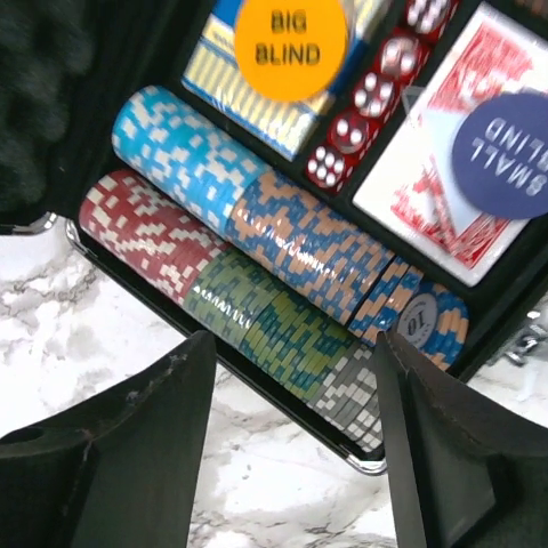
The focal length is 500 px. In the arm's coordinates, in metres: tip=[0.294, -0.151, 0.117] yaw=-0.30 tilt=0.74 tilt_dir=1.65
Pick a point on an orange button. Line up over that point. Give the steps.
Orange button: at (291, 34)
Going straight down, the gripper lands at: (348, 298)
Error right in the image ≈ -0.025 m
Error up in the image ≈ 0.105 m
Image right, in the arm's axes = (cos(yaw), sin(yaw)) = (cos(-0.30), sin(-0.30)) = (0.955, -0.296)
Image up, in the arm's axes = (-sin(yaw), cos(yaw)) = (0.296, 0.955)
Move = error right · image right + error up · image up = -0.025 · (0.955, -0.296) + 0.105 · (0.296, 0.955) = (0.007, 0.108) m
Goal = tip + move = (0.294, -0.151) + (0.007, 0.108) = (0.301, -0.043) m
Distance to move = √(0.007² + 0.108²) = 0.108 m
Lined up before the move (within 0.02 m)? 0.108 ≥ 0.02, so no
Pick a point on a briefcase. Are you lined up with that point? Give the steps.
Briefcase: at (336, 170)
Going straight down, the gripper lands at: (348, 298)
Error right in the image ≈ -0.011 m
Error up in the image ≈ 0.052 m
Image right, in the arm's axes = (cos(yaw), sin(yaw)) = (cos(-0.30), sin(-0.30)) = (0.955, -0.296)
Image up, in the arm's axes = (-sin(yaw), cos(yaw)) = (0.296, 0.955)
Move = error right · image right + error up · image up = -0.011 · (0.955, -0.296) + 0.052 · (0.296, 0.955) = (0.005, 0.053) m
Goal = tip + move = (0.294, -0.151) + (0.005, 0.053) = (0.299, -0.098) m
Distance to move = √(0.005² + 0.053²) = 0.053 m
Lined up (within 0.02 m)? 0.053 ≥ 0.02, so no
